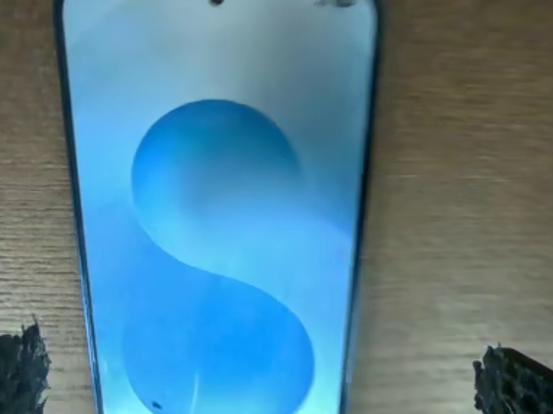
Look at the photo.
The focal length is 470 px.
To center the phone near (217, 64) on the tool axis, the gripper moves 1.2 centimeters to the left and 5.3 centimeters up.
